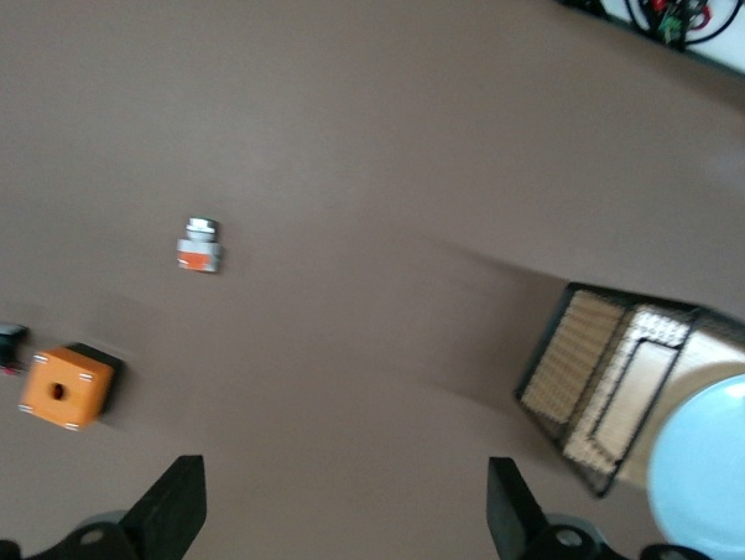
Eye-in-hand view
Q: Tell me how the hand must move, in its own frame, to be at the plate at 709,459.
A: 30.8cm to the right, 10.0cm down and 25.4cm forward
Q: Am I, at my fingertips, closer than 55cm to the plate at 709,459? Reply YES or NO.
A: YES
